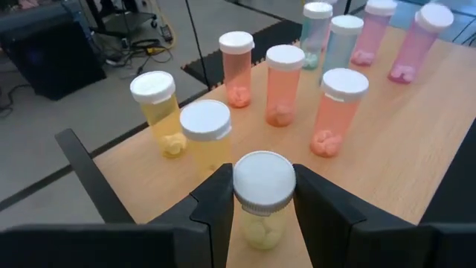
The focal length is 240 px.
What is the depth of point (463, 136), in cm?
18.8
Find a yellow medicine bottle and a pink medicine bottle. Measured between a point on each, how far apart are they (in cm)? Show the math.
Yellow medicine bottle: at (152, 85), depth ≈ 14.8 cm
Pink medicine bottle: at (344, 85), depth ≈ 14.1 cm
Offset in the image plane ≈ 11.5 cm
Depth offset = 14.8 − 14.1 = 0.7 cm
Total distance = √(offset in the image plane² + depth offset²) = √(11.5² + 0.7²) = 11.5 cm
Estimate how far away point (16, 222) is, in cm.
121.1
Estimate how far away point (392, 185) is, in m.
0.16
